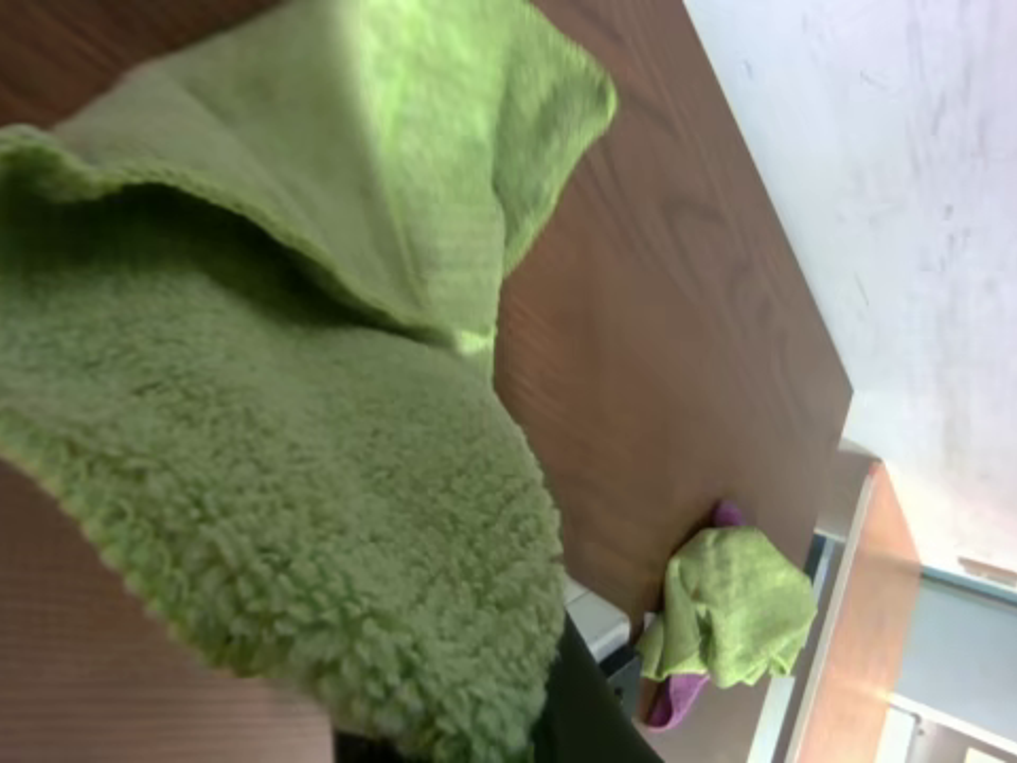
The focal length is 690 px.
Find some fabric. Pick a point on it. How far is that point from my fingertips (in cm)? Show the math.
Where the fingertips would meet: at (492, 626), depth ~ 9.5 cm
Fabric: at (729, 628), depth ~ 57.6 cm
Ahead = object depth - fingertip depth = 57.6 - 9.5 = 48.1 cm
Right of the fingertips ~ 19.5 cm
Down from the fingertips ~ 17.3 cm
Total distance = sqrt(ahead**2 + right**2 + down**2) = sqrt(48.1**2 + 19.5**2 + 17.3**2) = 54.7 cm
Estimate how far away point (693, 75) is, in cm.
45.6
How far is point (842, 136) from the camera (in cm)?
51.0
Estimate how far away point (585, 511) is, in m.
0.458
